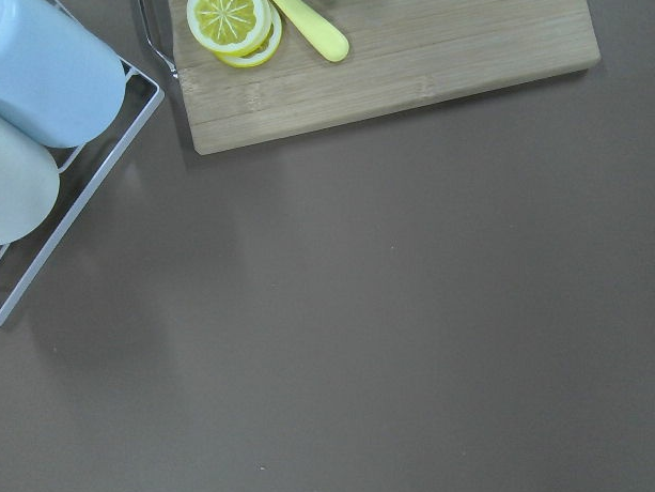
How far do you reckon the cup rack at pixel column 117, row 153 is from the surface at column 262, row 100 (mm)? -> About 121 millimeters
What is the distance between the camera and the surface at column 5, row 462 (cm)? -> About 38.4 centimeters
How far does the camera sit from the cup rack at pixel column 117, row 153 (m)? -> About 0.390 meters
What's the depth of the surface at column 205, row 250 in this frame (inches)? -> About 15.5 inches
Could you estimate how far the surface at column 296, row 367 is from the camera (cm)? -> About 39.3 centimeters
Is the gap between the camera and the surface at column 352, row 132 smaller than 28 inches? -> Yes
